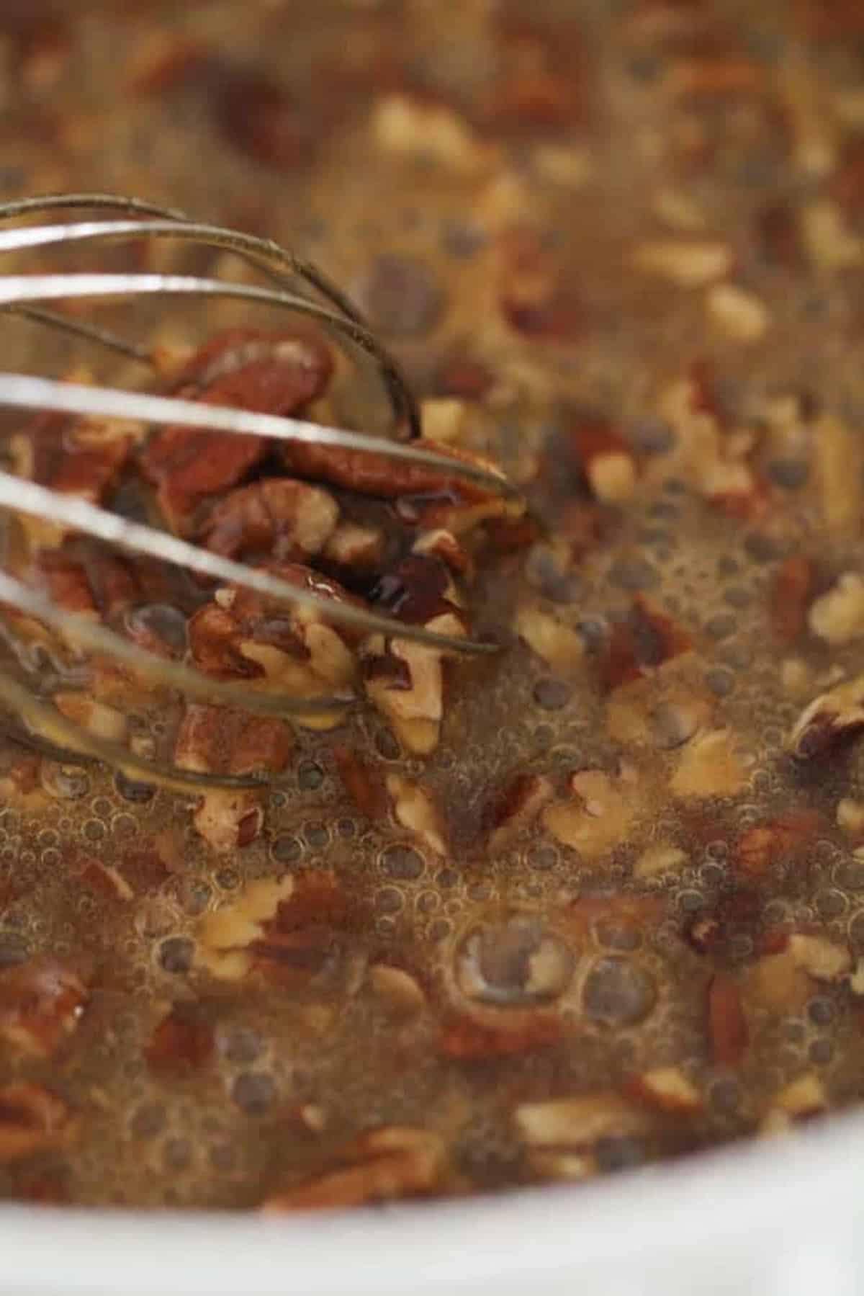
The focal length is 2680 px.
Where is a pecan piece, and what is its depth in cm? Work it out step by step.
Position in the image: (407, 483)
Opposite edges: (280, 451), (523, 511)
Size in pixels = sqrt((523 - 280)^2 + (511 - 451)^2) = 250 px
Real size ≈ 2.7 cm
Depth = focal length * real size / size in pixels = 2680 * 2.7 / 250 = 28.9 cm
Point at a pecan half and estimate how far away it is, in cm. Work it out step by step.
Position in the image: (233, 387)
Opposite edges: (160, 507), (298, 333)
Size in pixels = sqrt((298 - 160)^2 + (507 - 333)^2) = 222 px
Real size ≈ 2.4 cm
Depth = focal length * real size / size in pixels = 2680 * 2.4 / 222 = 29.0 cm
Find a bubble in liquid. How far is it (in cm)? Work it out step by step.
Position in the image: (513, 962)
Opposite edges: (456, 963), (573, 960)
Size in pixels = sqrt((573 - 456)^2 + (963 - 960)^2) = 117 px
Real size ≈ 1.1 cm
Depth = focal length * real size / size in pixels = 2680 * 1.1 / 117 = 25.2 cm
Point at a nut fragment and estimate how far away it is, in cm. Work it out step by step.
Position in the image: (372, 1172)
Opposite edges: (263, 1208), (444, 1147)
Size in pixels = sqrt((444 - 263)^2 + (1208 - 1147)^2) = 191 px
Real size ≈ 1.8 cm
Depth = focal length * real size / size in pixels = 2680 * 1.8 / 191 = 25.3 cm
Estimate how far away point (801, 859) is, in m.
0.27
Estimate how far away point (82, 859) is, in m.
0.27
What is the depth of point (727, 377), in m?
0.31
